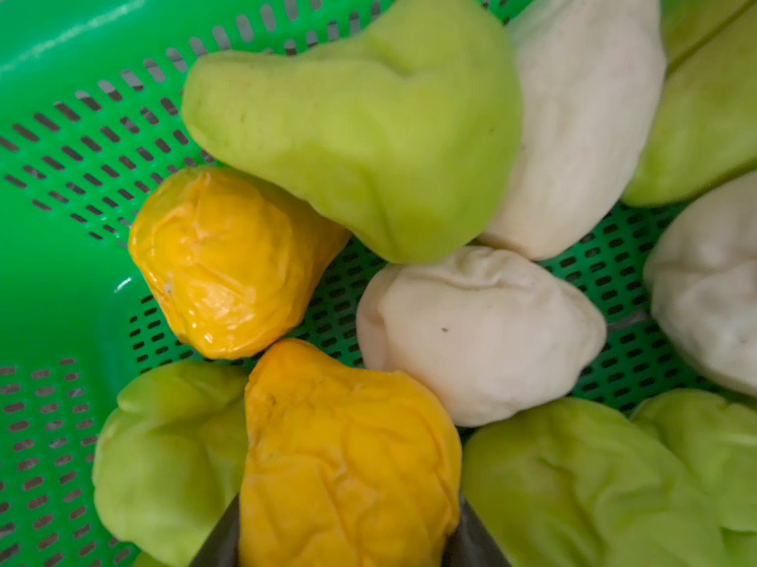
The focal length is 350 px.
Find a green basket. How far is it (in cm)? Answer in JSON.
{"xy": [26, 135], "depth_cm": 10.3}
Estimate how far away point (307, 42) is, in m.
0.103
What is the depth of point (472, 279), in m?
0.107
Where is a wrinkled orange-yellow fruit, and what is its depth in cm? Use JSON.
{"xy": [353, 456], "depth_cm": 7.2}
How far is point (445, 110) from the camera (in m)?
0.077
